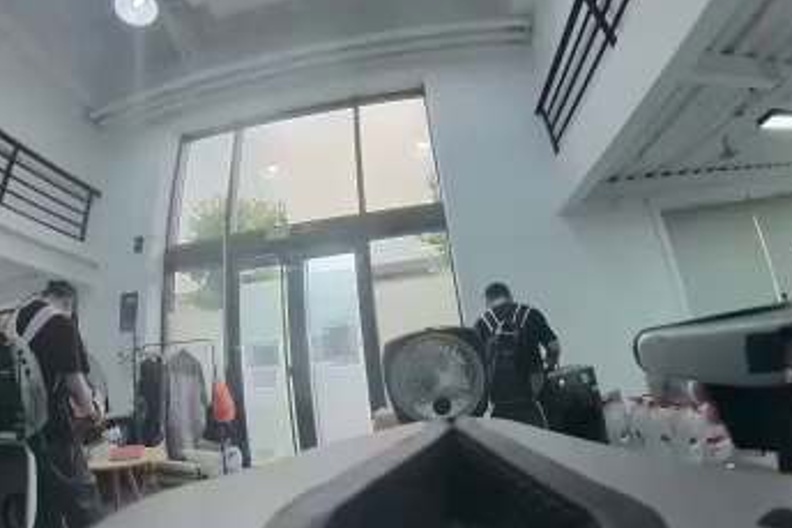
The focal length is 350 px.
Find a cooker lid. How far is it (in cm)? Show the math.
Position in the image: (438, 374)
Edge pixels: (383, 374), (486, 374)
Size in the image = 486 - 383 = 103 px
Physical size ≈ 25.8 cm
Distance = focal length · physical size / size in the image = 350 · 25.8 / 103 = 87.7 cm
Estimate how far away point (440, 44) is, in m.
3.917
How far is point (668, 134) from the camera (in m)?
2.681
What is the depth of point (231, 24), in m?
3.643
